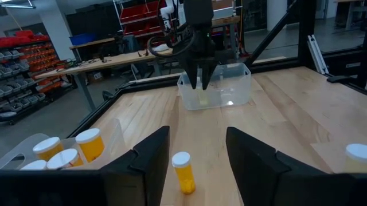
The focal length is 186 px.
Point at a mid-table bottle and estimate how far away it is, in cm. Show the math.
Location: (183, 171)
Edges: (179, 151), (186, 194)
Span in the image = √((186 − 179)² + (194 − 151)²) = 44 px
Actual span ≈ 6.7 cm
Depth = focal length × actual span / span in the image = 186 × 6.7 / 44 = 28.3 cm
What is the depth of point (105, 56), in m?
3.105
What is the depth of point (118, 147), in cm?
34.9
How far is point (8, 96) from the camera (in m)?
3.498
